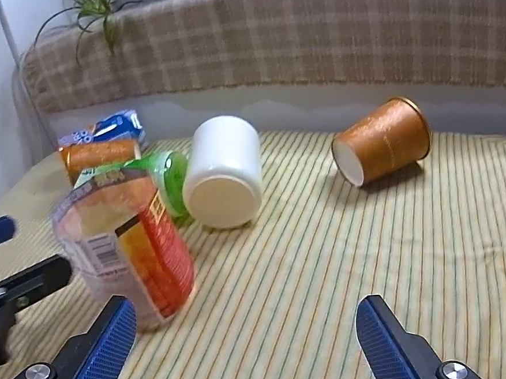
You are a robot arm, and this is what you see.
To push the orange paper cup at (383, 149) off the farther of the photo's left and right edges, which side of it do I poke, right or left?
Right
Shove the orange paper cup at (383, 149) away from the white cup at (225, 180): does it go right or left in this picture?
Right
